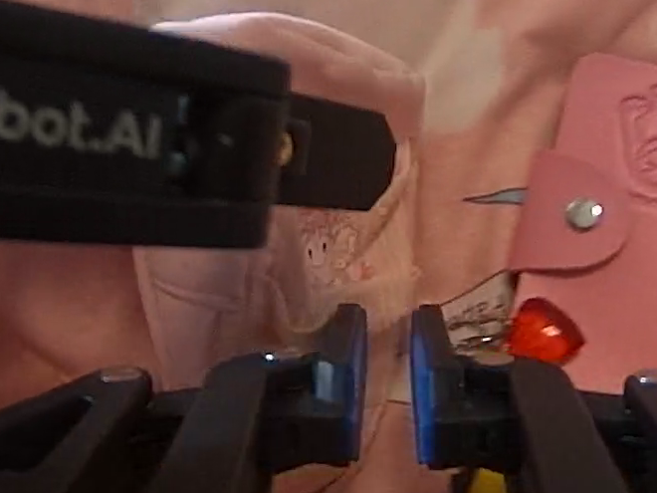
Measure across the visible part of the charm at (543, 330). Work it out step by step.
Real span ≈ 2.1 cm
Edges: (510, 324), (583, 339)
Span in the image = √((583 - 510)² + (339 - 324)²) = 75 px
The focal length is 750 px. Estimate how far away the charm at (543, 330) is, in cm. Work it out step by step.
Distance from the camera = focal length · real span / span in the image = 750 · 2.1 / 75 = 21.0 cm
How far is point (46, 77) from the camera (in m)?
0.063
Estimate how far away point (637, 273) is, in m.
0.204
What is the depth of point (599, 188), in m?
0.214
